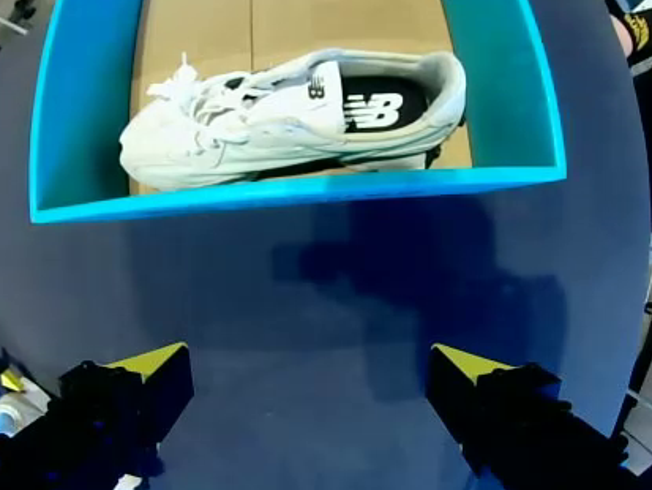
How big is the depth gap between the surface at [535, 8] and the shoebox at [297, 193]? Use inches. Format: JSON
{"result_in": 4.2}

Can you tell if the surface at [303, 60] is closer to the camera than the surface at [318, 465]? Format: JSON
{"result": true}

Need to know the nearer one: the surface at [264, 98] or the surface at [299, 456]. Format: JSON
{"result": "surface at [264, 98]"}

